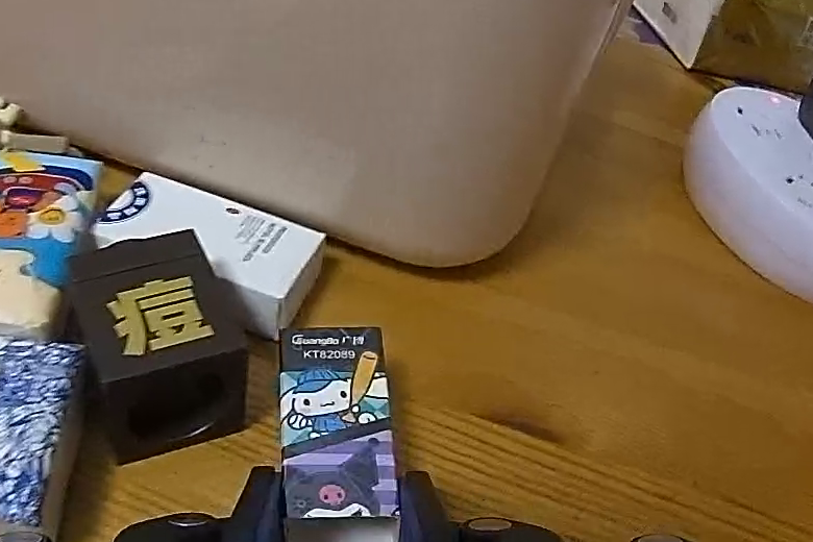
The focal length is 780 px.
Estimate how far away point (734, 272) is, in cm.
25.8
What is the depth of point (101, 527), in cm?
16.2
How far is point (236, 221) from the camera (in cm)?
21.3
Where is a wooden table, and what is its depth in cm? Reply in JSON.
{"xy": [611, 413], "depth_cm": 20.5}
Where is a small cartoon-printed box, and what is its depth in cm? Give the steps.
Position in the image: (340, 444)
Edges: (280, 451), (394, 445)
Size in pixels = sqrt((394 - 280)^2 + (451 - 445)^2) = 114 px
Physical size ≈ 2.1 cm
Distance from the camera = focal length * physical size / size in pixels = 780 * 2.1 / 114 = 14.4 cm
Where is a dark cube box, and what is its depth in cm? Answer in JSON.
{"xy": [163, 345], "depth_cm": 15.9}
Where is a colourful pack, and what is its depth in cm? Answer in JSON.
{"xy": [1, 236], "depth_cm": 18.5}
